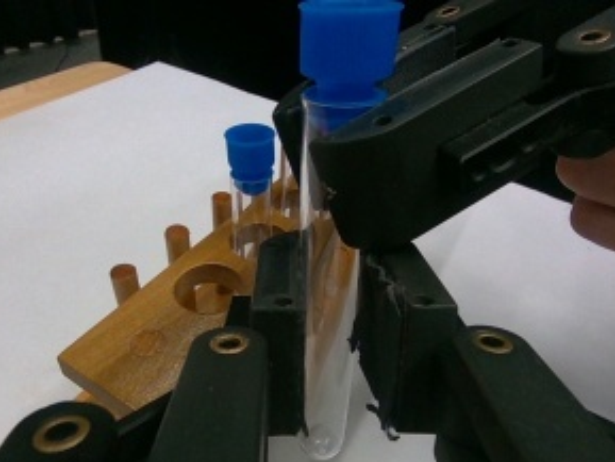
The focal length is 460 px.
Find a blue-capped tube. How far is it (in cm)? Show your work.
Location: (250, 137)
Endpoints: (248, 124), (248, 258)
Size in the image = 258 - 124 = 134 px
Physical size ≈ 4.6 cm
Depth = focal length × physical size / size in the image = 460 × 4.6 / 134 = 15.8 cm
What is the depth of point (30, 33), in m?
2.06
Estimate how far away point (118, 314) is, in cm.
14.0
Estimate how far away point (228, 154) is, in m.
0.15
